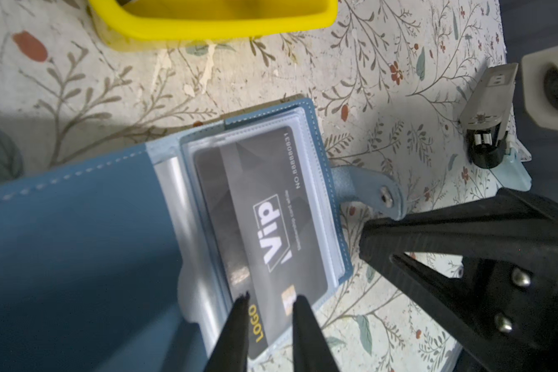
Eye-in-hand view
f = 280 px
For the fingertips to be even with the black VIP credit card at pixel (260, 215), the arm must advance 30 mm.
To aim directly at the black VIP credit card at pixel (260, 215), the end effector must shift, in its own camera frame, up.
